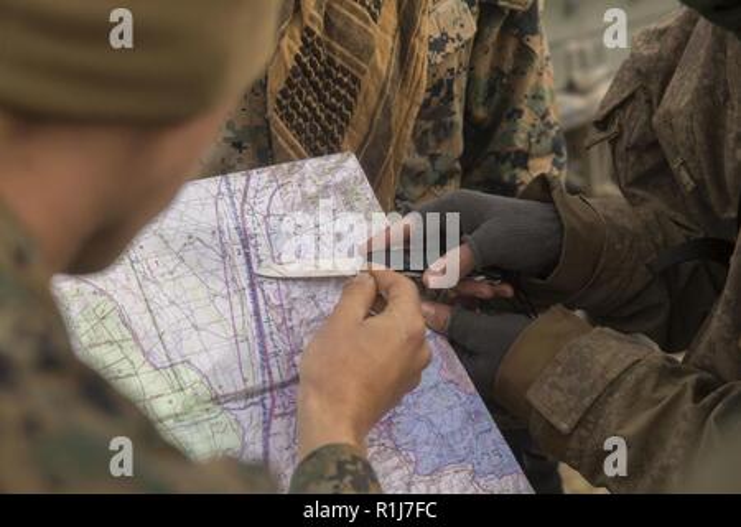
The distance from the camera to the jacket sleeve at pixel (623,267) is 135.6 cm.
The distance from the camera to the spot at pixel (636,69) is 137.6 cm.
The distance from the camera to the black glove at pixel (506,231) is 132.9 cm.
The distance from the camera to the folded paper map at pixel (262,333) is 120.9 cm.
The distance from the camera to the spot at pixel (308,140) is 148.4 cm.
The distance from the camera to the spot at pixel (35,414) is 81.9 cm.
